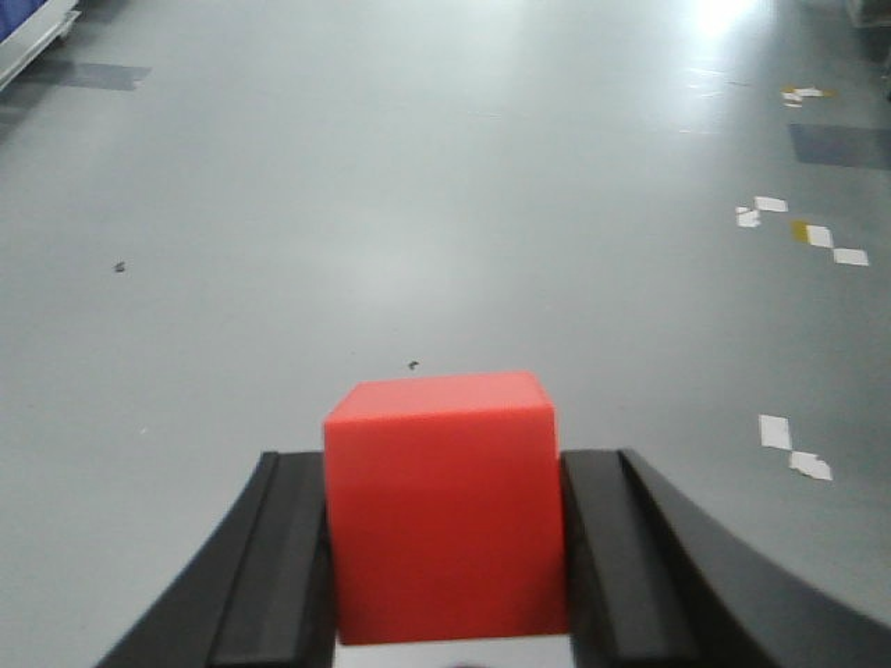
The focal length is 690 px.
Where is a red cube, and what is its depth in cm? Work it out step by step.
Position in the image: (443, 466)
Edge pixels: (435, 377), (454, 638)
Size in the image = sqrt((454 - 435)^2 + (638 - 377)^2) = 262 px
Physical size: about 4.0 cm
Distance from the camera = focal length * physical size / size in the image = 690 * 4.0 / 262 = 10.5 cm
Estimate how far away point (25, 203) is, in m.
1.77
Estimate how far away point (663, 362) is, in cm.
135.0
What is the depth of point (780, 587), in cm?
7.6
